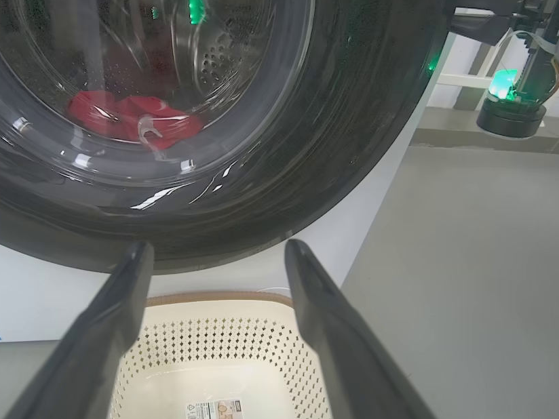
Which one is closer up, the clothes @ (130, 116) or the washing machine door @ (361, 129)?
the washing machine door
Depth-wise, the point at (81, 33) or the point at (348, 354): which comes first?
the point at (348, 354)
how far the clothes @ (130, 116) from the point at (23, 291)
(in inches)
around 11.0 in
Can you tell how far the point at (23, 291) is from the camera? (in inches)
around 15.6 in
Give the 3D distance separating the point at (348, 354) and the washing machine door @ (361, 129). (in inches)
around 10.2 in
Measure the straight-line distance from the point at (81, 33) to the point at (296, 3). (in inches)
around 8.7 in
